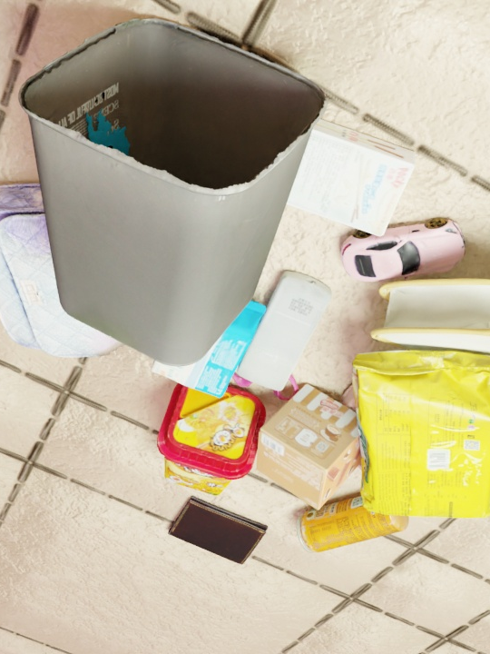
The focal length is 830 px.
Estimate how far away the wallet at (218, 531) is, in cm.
120.8
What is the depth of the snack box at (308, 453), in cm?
96.5
